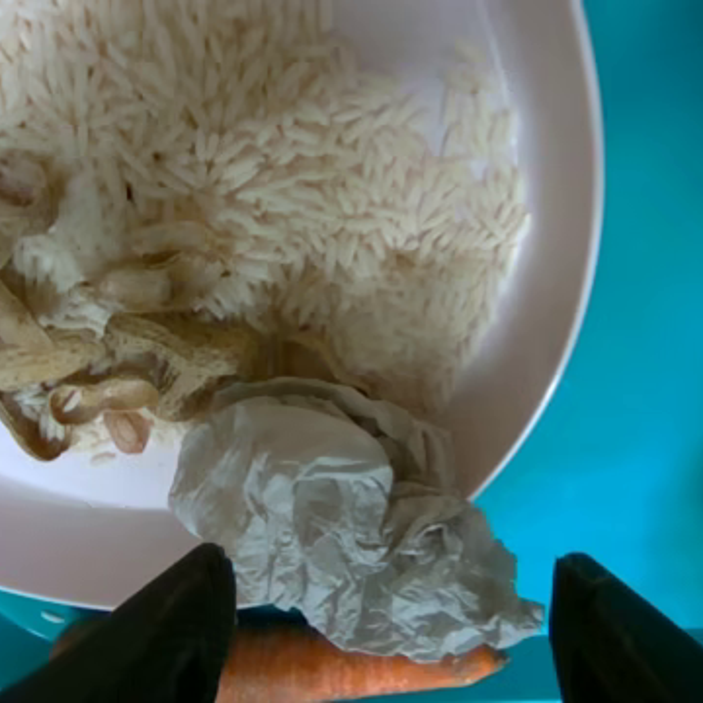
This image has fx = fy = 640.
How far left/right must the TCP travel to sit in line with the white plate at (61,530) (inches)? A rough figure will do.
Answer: Left 3in.
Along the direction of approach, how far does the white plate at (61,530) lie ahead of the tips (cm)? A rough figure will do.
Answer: Approx. 5cm.
